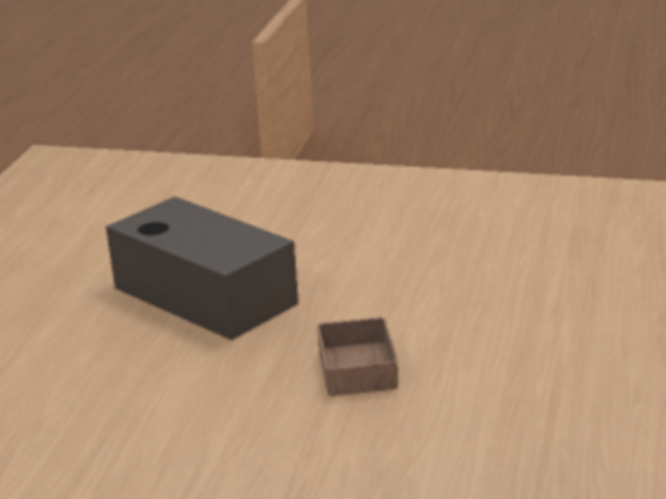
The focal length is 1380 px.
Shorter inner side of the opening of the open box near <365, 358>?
5.7cm
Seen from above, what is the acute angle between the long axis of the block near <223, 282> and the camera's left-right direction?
43 deg
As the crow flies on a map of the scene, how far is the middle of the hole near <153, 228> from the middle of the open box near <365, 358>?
24.1cm
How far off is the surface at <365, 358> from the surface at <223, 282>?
14.0cm
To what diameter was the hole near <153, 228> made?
3.0cm
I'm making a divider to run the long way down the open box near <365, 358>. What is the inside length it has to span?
7.5cm
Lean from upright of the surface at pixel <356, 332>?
0 deg
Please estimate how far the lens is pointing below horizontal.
26 deg
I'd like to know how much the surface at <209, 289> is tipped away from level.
90 deg
